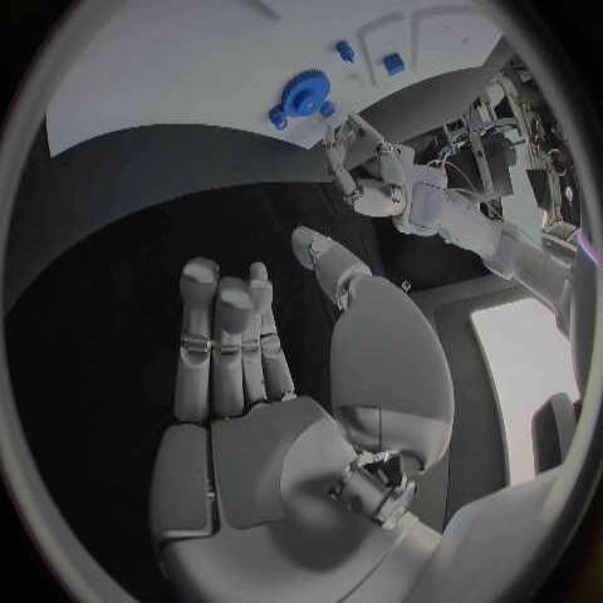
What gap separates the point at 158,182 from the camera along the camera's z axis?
0.16m

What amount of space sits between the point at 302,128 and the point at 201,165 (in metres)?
0.17

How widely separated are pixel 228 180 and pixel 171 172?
137mm

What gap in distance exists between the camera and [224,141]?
0.18m

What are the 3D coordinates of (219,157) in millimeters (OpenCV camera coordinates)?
(-116, -172, 203)

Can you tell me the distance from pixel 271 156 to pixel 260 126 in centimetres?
11.6

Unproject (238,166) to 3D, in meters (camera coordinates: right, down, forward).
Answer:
(-0.106, -0.195, 0.259)

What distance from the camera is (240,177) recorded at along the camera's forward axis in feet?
1.00

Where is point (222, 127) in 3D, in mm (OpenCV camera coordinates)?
(-88, -166, 150)

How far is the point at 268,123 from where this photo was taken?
18.1cm

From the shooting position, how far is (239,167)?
10.42 inches

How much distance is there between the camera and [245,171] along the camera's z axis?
0.29 meters

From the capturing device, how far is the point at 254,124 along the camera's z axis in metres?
0.17

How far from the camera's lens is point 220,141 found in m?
0.17

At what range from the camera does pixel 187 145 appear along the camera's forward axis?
142mm
